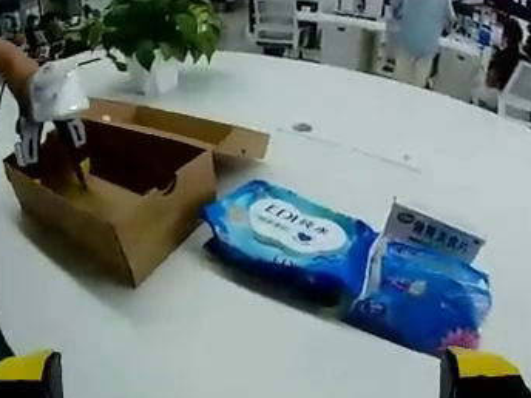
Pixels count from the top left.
Operator: How far into the scene is the potted plant at (150, 33), counting from the camera, in centimeters? Tell me briefly.
Robot: 67.7 centimetres, roughly.
Operator: How long is the blue wipes pack at (273, 233) physically, in centimeters? Tell me briefly.
Robot: Approximately 17.6 centimetres.
Operator: Of the two, the blue wipes pack at (273, 233) and the flowered blue pack at (425, 300), which is closest to the camera? Answer in a sentence.
Robot: It's the flowered blue pack.
